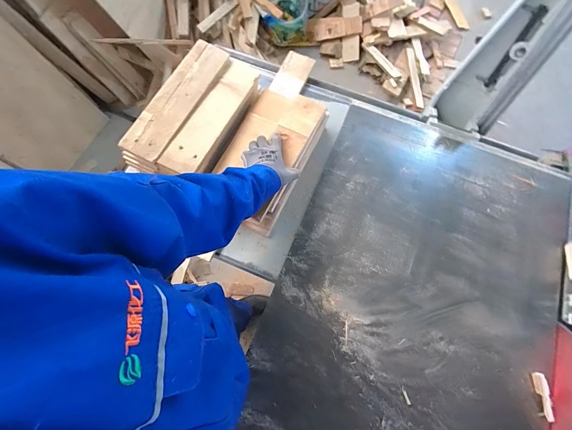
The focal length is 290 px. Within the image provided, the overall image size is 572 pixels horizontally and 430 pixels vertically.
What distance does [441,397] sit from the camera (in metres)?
0.612

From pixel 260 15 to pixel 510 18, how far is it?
4.630ft

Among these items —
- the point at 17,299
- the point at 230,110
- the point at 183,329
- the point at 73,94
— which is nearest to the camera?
the point at 17,299

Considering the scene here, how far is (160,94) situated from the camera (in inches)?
26.69

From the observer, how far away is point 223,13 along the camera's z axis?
66.37 inches

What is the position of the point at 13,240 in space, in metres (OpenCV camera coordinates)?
(-0.163, 0.015, 0.171)

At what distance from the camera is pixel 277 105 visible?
753 millimetres

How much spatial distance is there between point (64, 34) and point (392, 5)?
6.247ft

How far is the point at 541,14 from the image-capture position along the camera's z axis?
2.406ft

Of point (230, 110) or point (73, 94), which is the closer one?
point (230, 110)

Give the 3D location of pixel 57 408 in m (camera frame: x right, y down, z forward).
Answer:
(-0.130, 0.110, 0.162)

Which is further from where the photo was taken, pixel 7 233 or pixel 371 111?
pixel 371 111

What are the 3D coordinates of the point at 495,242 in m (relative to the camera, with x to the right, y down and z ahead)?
(0.538, 0.069, 0.733)

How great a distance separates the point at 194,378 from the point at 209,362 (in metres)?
0.055

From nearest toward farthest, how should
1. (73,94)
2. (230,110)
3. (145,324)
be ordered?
(145,324)
(230,110)
(73,94)

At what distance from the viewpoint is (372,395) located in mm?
613

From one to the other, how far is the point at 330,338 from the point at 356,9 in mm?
2115

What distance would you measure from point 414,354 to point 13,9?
77.59 inches

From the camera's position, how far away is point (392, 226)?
29.29 inches

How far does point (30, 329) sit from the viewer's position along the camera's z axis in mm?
168

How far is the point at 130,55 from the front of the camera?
1620 millimetres

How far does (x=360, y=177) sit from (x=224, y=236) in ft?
1.461

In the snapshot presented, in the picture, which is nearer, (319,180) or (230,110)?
(230,110)
